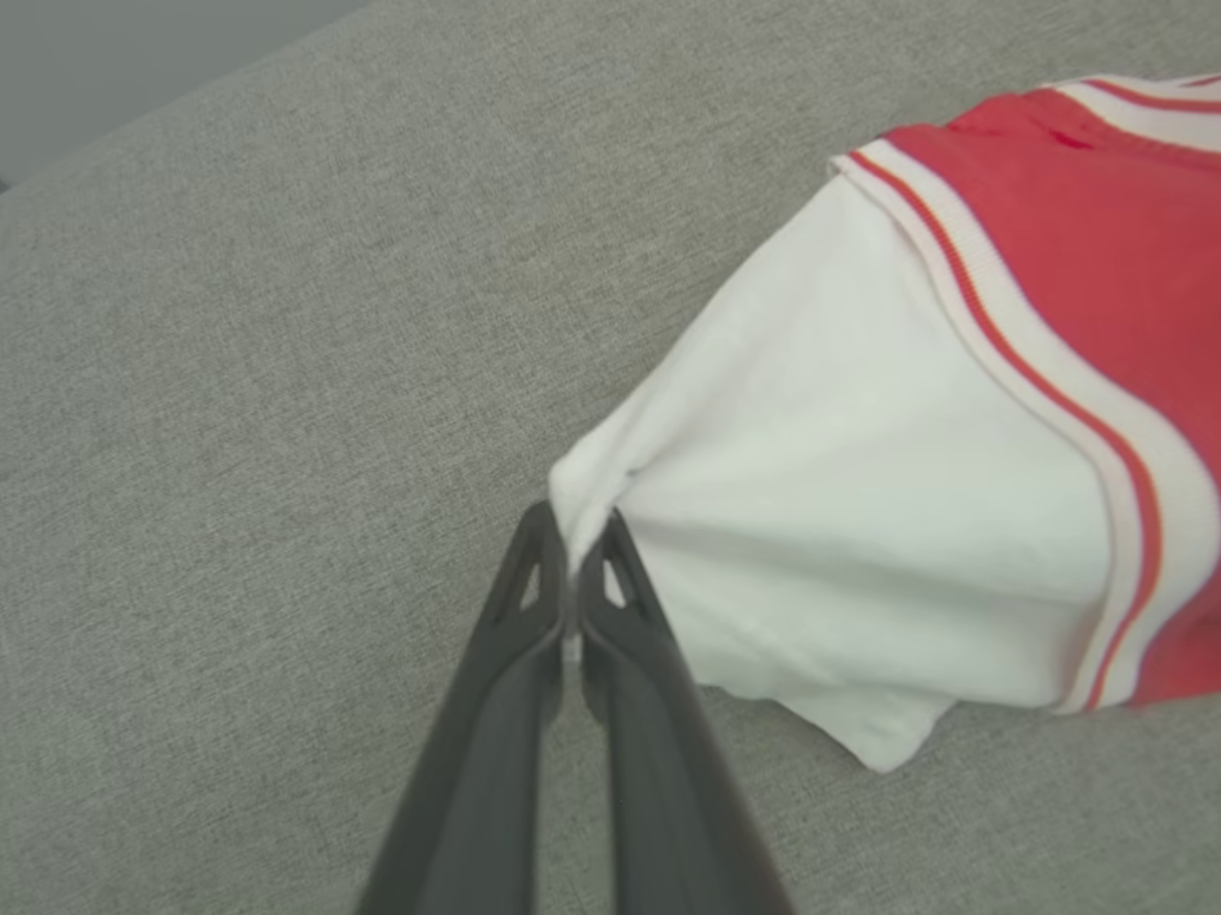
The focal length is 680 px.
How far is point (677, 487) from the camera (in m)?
0.121
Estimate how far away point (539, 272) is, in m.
0.196
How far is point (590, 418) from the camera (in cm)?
18.4
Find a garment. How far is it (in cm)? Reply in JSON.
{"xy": [1011, 465], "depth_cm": 12.8}
